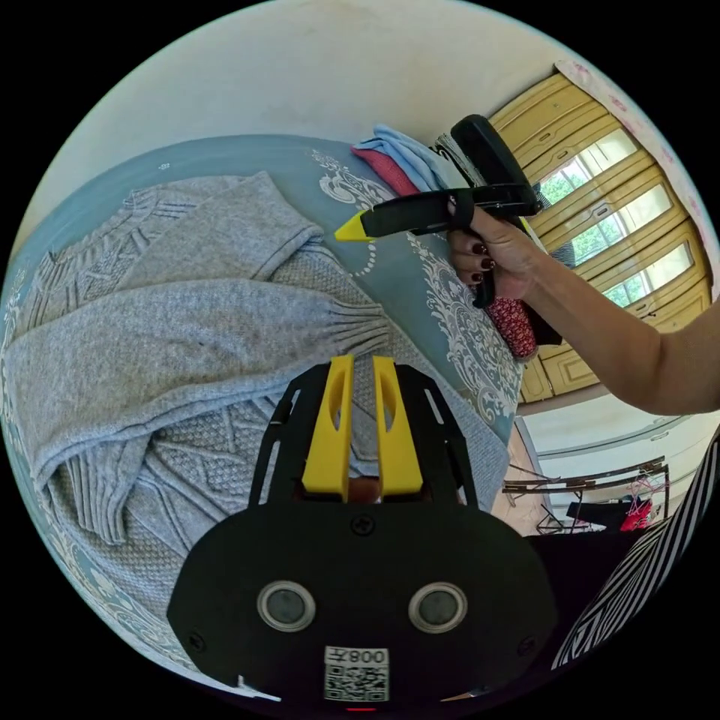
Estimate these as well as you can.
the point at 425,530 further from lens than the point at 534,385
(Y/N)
N.
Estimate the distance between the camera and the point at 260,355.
About 20 cm.
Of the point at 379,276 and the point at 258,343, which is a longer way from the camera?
The point at 379,276.
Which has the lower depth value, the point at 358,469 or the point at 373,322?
The point at 358,469.
